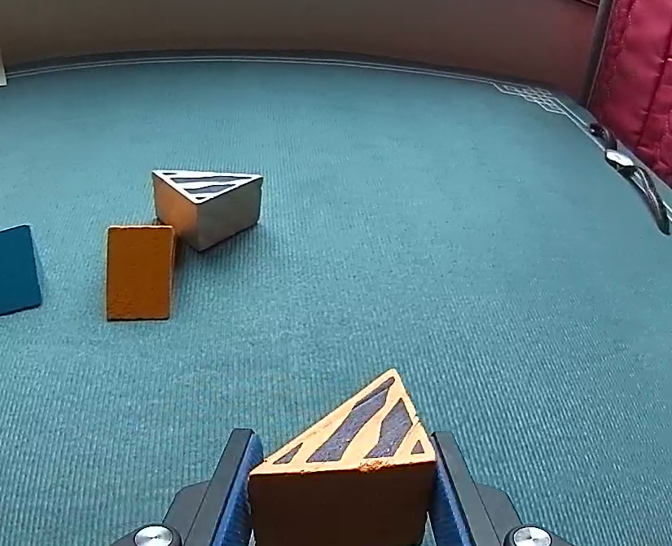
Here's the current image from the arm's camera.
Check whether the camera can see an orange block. Yes.
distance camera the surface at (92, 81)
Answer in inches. 15.9 in.
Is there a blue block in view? Yes.
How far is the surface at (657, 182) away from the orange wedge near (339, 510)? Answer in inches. 18.4 in.
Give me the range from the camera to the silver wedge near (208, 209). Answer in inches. 9.3 in.
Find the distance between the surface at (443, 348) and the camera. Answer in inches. 8.8 in.
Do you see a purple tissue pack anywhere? No.
